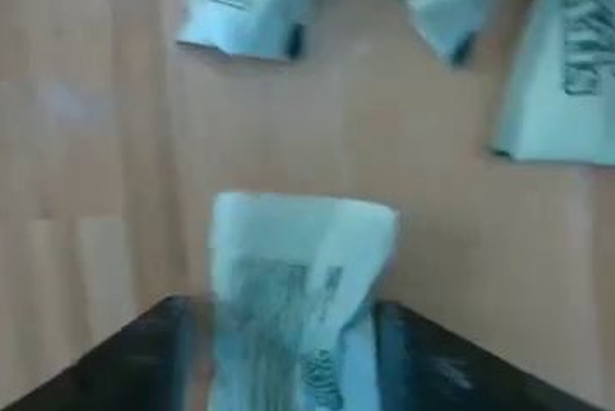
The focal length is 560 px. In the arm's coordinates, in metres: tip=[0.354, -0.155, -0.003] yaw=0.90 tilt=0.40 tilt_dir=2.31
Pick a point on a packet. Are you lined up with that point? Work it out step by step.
Packet: at (298, 247)
Where the gripper would land: (288, 330)
Gap right in the image ~ 0.000 m
Gap up in the image ~ 0.016 m
Image right, in the arm's axes = (cos(yaw), sin(yaw)) = (cos(0.90), sin(0.90)) = (0.622, 0.783)
Image up, in the arm's axes = (-sin(yaw), cos(yaw)) = (-0.783, 0.622)
Move = gap right * image right + gap up * image up = 0.000 * (0.622, 0.783) + 0.016 * (-0.783, 0.622) = (-0.013, 0.010) m
Goal = tip + move = (0.354, -0.155) + (-0.013, 0.010) = (0.341, -0.145) m
Distance to move = sqrt((-0.013)**2 + 0.010**2) = 0.016 m
Lined up (within 0.02 m)? 0.016 < 0.02, so yes
